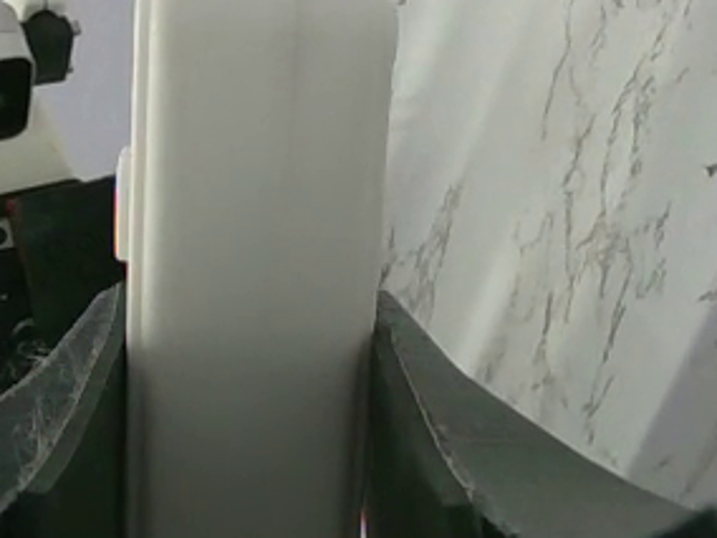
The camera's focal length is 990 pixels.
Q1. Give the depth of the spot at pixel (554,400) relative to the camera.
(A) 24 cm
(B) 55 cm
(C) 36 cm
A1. A

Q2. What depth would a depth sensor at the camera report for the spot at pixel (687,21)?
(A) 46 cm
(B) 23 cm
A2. B

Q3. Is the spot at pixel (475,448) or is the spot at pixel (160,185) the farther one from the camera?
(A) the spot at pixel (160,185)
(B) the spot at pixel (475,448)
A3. A

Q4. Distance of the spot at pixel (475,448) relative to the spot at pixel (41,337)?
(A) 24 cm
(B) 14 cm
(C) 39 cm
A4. A

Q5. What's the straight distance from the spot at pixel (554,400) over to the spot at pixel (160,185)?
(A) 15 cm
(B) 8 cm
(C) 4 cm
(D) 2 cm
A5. A

